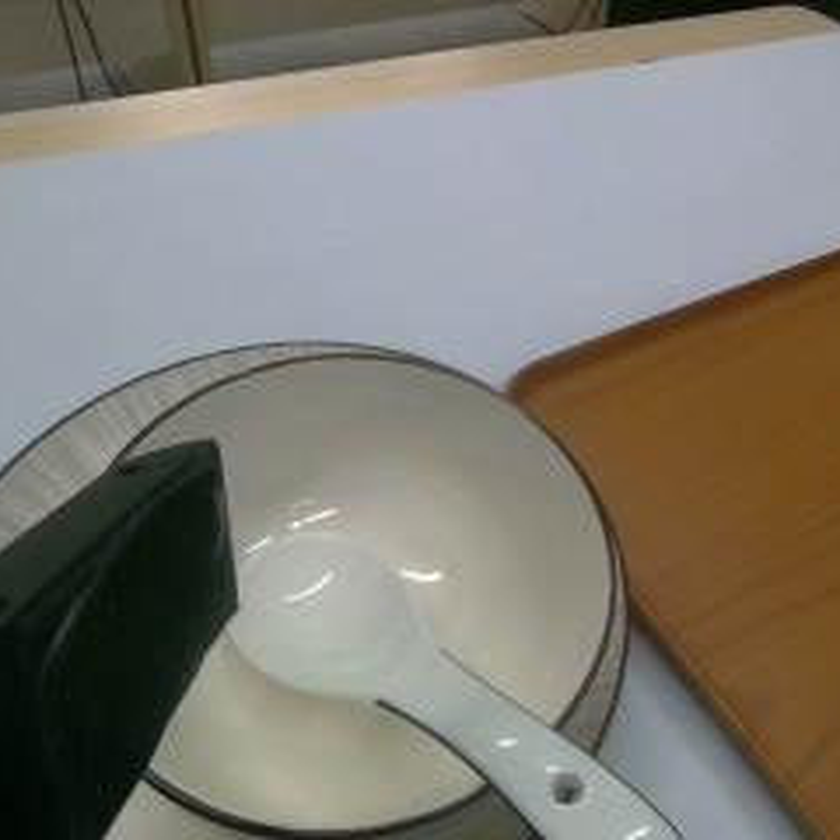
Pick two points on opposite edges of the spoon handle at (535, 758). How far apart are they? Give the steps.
Actual size ≈ 1.4 cm
Endpoints: (505, 797), (555, 734)
Size in the image = √((555 − 505)² + (797 − 734)²) = 80 px
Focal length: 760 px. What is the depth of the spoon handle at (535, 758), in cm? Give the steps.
Depth = focal length × actual size ÷ size in the image = 760 × 1.4 ÷ 80 = 13.3 cm
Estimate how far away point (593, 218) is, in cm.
39.6
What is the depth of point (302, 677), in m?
0.173
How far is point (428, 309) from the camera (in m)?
0.332
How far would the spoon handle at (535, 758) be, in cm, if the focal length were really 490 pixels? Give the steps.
Depth = focal length × actual size ÷ size in the image = 490 × 1.4 ÷ 80 = 8.6 cm
